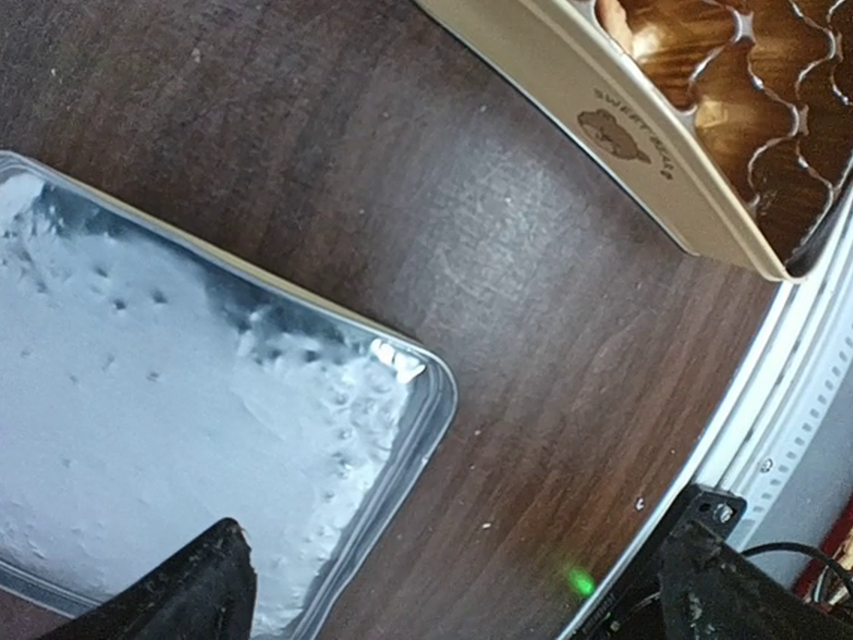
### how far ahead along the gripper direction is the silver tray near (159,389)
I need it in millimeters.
59 mm.

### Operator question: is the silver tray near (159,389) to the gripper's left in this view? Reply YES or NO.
YES.

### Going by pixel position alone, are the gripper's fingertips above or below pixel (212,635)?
Above.

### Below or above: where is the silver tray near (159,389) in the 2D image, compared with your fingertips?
Above.

